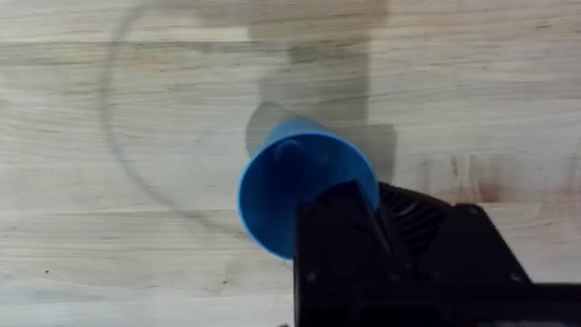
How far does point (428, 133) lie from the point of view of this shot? around 11 inches
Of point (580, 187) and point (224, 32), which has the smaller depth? point (224, 32)
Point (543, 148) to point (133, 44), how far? around 14 inches
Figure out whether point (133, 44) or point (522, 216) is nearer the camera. point (133, 44)
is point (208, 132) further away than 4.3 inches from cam yes
